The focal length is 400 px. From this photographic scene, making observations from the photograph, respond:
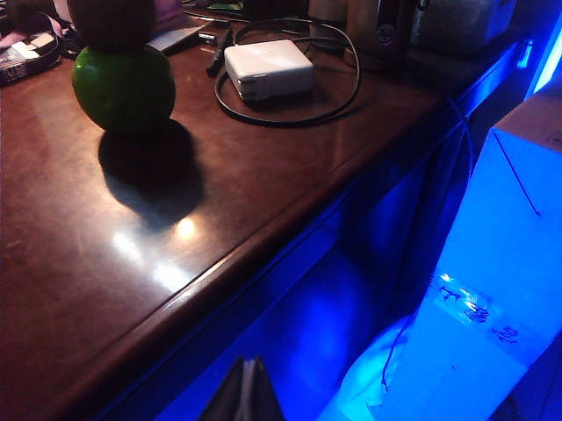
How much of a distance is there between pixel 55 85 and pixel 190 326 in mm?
362

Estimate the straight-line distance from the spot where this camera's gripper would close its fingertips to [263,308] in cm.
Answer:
17.5

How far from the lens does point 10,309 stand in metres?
0.215

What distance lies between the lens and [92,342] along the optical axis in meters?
0.200

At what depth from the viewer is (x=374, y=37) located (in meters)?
0.445

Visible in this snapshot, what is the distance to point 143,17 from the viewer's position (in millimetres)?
305

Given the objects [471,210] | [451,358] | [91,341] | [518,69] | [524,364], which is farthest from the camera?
[518,69]

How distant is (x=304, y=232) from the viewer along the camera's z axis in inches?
10.90

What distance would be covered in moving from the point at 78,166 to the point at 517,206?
35.2 cm

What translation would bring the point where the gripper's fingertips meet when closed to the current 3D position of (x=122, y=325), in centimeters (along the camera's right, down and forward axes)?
(-7.5, 2.3, 11.1)

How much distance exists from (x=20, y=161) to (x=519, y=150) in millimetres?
390

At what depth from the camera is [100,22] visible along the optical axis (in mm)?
293

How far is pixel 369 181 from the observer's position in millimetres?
331

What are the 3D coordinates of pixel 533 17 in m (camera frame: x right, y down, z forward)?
(0.371, -0.288, 0.597)

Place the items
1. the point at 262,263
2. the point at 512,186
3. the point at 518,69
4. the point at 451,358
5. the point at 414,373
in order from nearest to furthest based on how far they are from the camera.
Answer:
the point at 262,263, the point at 512,186, the point at 451,358, the point at 414,373, the point at 518,69

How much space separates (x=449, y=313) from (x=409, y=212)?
1.380ft

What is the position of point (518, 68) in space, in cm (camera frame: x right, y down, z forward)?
(37.0, -22.4, 63.8)

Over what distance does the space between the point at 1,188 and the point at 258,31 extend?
41.1 centimetres

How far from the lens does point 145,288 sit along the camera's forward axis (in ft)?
0.740

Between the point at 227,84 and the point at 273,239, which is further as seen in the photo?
the point at 227,84

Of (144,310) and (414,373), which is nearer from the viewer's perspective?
(144,310)

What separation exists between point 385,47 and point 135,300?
1.250 feet

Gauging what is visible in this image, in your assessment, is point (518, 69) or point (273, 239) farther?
point (518, 69)

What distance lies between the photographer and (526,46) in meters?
0.619

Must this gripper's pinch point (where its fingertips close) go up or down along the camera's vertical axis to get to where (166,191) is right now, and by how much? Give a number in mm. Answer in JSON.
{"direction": "up", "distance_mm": 50}

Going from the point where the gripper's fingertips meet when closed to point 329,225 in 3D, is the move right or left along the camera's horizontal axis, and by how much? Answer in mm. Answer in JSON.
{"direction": "right", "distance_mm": 42}

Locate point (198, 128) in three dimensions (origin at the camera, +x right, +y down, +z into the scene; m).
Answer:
(-0.080, -0.074, 0.367)
